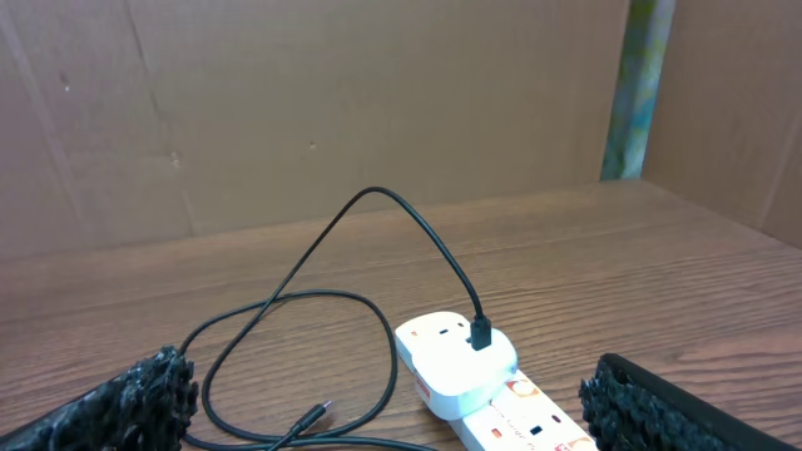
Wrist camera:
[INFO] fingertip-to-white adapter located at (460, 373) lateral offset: 0.04 m to the right
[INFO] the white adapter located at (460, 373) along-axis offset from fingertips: 0.12 m
